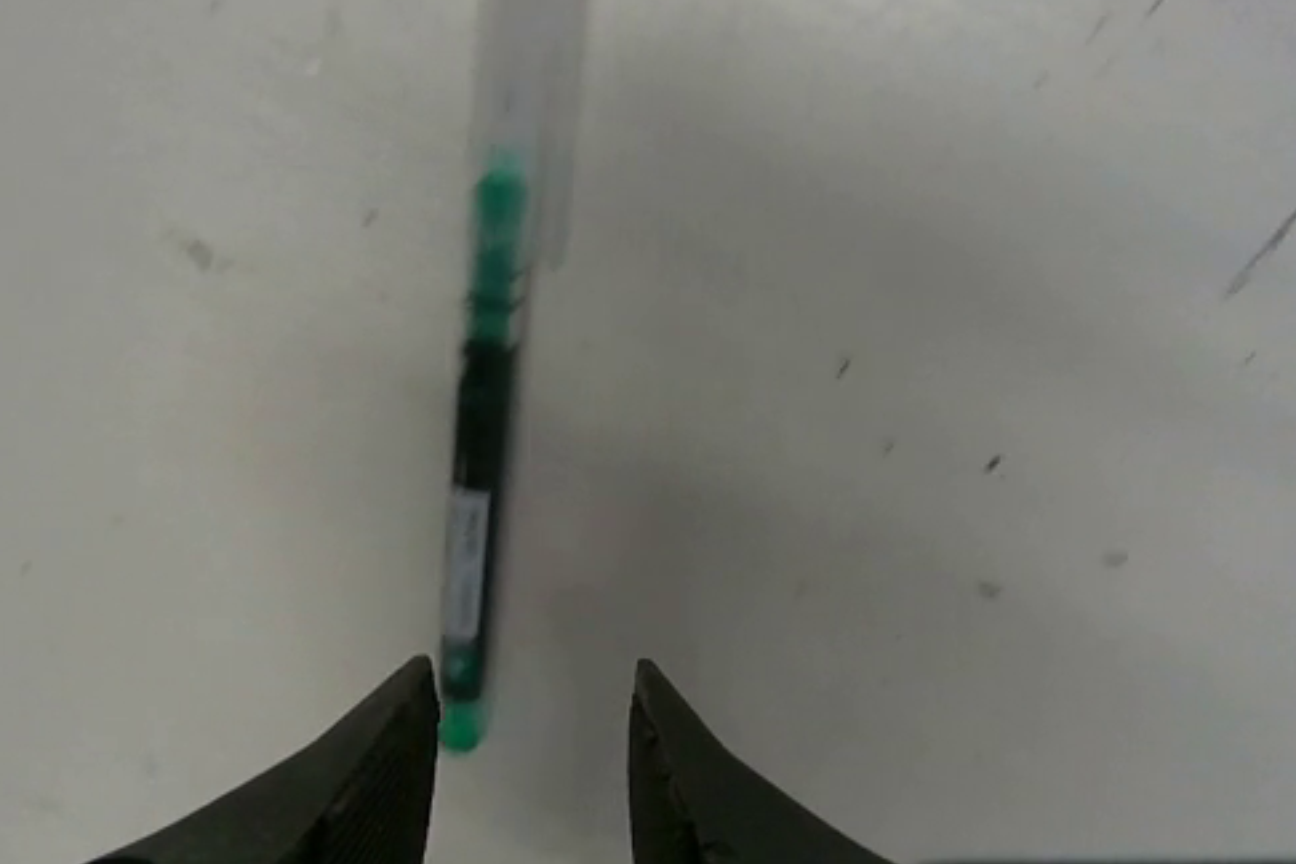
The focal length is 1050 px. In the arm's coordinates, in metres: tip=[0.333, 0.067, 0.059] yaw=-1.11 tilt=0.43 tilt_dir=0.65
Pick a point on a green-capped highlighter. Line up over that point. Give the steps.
Green-capped highlighter: pixel (534, 4)
Going straight down, the gripper lands at: (563, 533)
Offset right in the image ≈ -0.005 m
Offset up in the image ≈ 0.087 m
Image right, in the arm's axes = (cos(yaw), sin(yaw)) = (cos(-1.11), sin(-1.11)) = (0.445, -0.896)
Image up, in the arm's axes = (-sin(yaw), cos(yaw)) = (0.896, 0.445)
Move = offset right × image right + offset up × image up = -0.005 × (0.445, -0.896) + 0.087 × (0.896, 0.445) = (0.076, 0.043) m
Goal = tip + move = (0.333, 0.067) + (0.076, 0.043) = (0.409, 0.110) m
Distance to move = √(0.076² + 0.043²) = 0.087 m
Lined up before moving (within 0.02 m)? 0.087 ≥ 0.02, so no
